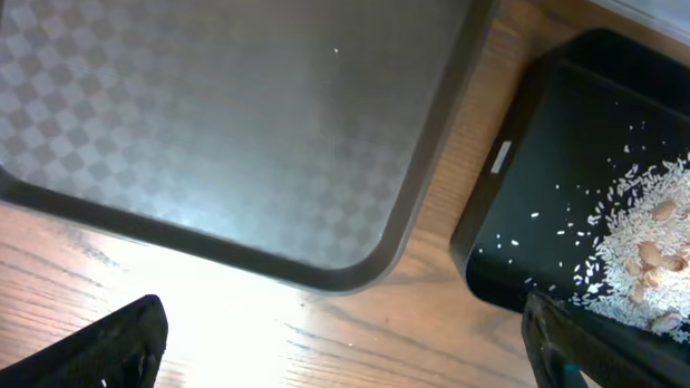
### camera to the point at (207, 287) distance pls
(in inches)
10.3in or so.

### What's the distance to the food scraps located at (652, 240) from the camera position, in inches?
The food scraps located at (652, 240) sits about 11.4in away.

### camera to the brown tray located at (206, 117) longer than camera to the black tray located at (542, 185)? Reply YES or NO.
NO

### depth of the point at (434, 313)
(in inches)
It's about 11.3in away.

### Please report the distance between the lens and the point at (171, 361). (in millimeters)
Around 269mm.

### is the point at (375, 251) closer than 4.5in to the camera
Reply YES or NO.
NO

